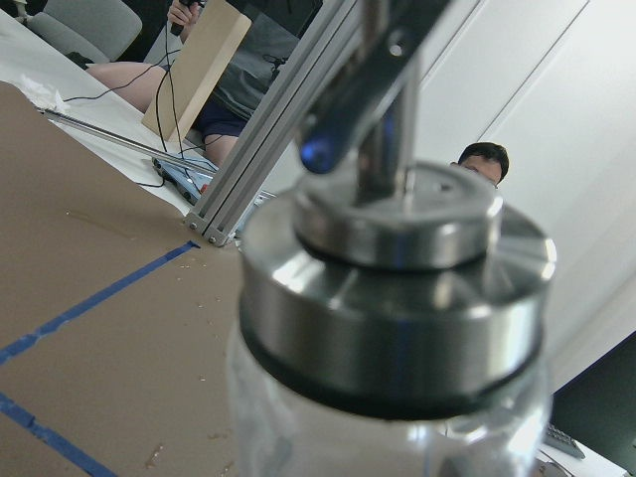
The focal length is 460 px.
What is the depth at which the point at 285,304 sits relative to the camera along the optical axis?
205 mm

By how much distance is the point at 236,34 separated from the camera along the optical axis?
1.224 meters

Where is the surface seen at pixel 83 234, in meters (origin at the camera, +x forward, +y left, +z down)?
(0.489, 0.251, -0.003)

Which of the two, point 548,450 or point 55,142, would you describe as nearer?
point 55,142

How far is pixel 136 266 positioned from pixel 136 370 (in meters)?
0.151

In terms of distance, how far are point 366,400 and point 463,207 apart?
0.323ft

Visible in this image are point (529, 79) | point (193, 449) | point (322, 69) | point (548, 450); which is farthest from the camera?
point (529, 79)

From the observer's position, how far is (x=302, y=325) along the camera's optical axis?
20.0 cm

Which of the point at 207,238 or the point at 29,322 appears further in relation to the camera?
the point at 207,238

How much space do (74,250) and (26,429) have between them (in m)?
0.212

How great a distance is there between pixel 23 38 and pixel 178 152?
53.2cm

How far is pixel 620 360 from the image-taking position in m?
0.730

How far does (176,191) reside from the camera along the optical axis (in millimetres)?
1005

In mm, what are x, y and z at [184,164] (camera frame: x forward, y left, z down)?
(1047, 307, -165)

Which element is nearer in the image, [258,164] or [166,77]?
[258,164]

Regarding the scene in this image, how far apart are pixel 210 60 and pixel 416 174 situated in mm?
1120

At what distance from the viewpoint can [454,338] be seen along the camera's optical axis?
0.196m

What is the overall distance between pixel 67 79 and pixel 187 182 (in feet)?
1.591

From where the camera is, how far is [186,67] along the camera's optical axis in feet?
4.009

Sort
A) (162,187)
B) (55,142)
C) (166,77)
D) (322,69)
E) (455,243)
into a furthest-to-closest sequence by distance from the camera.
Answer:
(166,77), (162,187), (55,142), (322,69), (455,243)

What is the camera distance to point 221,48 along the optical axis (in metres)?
1.207

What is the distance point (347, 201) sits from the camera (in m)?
0.212

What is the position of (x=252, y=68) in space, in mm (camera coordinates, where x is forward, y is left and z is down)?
(1612, 233, -593)
